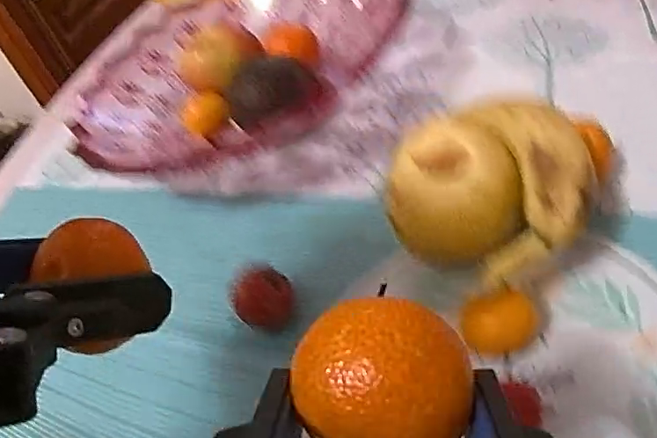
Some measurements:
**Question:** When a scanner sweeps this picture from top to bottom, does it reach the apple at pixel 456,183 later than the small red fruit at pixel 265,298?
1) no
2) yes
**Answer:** 1)

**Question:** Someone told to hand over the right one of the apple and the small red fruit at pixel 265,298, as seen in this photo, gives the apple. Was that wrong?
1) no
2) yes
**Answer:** 1)

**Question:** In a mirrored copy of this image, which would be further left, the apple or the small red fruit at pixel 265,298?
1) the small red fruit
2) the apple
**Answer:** 2)

